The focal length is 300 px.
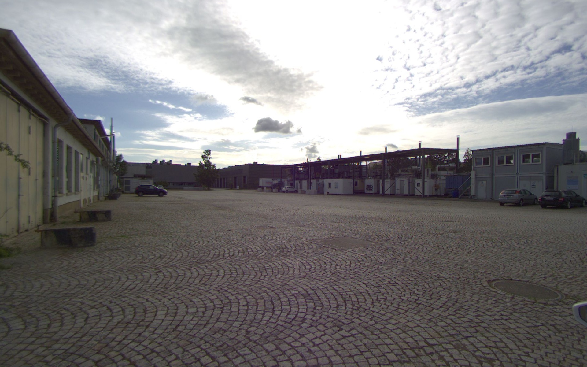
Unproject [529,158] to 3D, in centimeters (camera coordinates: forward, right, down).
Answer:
(3654, 2838, -314)

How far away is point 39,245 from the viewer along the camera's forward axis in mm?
6774

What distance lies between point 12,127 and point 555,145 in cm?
4252

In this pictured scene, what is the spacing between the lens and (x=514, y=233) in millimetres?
9041

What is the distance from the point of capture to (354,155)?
199ft

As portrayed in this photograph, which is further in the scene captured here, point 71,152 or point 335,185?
point 335,185

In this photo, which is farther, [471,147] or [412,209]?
[471,147]

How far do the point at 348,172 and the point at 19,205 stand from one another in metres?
58.9

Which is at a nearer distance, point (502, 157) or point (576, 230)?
point (576, 230)

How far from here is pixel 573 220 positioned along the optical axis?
1212 centimetres

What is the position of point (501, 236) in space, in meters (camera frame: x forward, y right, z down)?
(8.42, 5.76, 1.38)

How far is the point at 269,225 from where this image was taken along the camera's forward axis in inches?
427

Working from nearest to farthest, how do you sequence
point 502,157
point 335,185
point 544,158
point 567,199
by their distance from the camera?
point 567,199
point 544,158
point 502,157
point 335,185

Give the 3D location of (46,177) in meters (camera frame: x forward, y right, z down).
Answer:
(11.01, -9.12, -0.30)

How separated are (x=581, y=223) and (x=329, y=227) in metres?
9.57

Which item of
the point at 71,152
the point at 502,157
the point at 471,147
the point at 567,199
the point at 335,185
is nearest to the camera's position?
the point at 71,152

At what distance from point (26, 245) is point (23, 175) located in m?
3.48

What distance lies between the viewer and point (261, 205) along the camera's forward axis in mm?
21590

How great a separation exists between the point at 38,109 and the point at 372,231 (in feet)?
38.0

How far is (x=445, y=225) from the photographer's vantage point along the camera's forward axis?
35.1 ft

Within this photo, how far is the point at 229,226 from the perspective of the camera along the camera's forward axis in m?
10.5

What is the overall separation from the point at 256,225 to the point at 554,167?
32.9 metres

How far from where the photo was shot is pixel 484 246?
7188 mm
